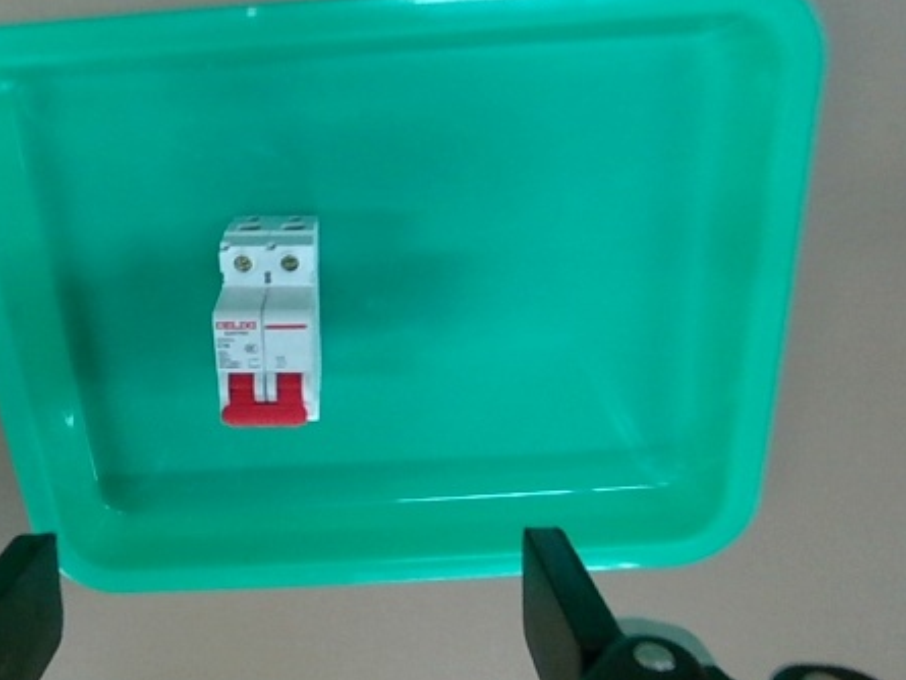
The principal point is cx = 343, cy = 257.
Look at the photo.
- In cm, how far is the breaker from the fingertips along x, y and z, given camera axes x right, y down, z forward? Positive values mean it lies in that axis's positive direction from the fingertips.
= (-1.7, -4.2, 12.4)
